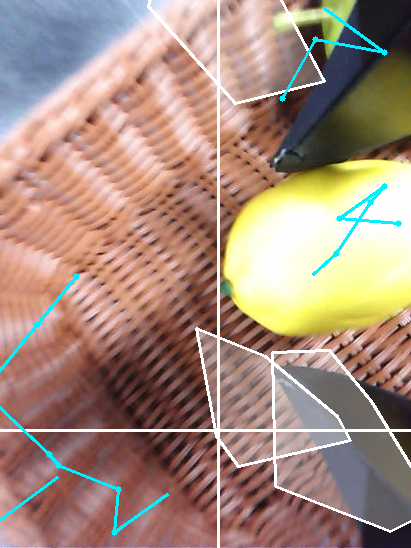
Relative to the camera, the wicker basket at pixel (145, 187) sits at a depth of 171 mm.
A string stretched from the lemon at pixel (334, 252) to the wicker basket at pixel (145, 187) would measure 92 mm.
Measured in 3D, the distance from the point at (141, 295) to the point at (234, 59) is 106 mm.
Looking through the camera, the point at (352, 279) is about 112 mm away.
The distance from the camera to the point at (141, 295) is 181 mm.
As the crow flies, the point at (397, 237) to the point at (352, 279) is 17 mm.
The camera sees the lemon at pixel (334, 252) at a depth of 111 mm.
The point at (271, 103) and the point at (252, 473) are 161 mm apart.
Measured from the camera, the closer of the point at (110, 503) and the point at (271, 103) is the point at (110, 503).
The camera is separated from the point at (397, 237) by 109 mm.
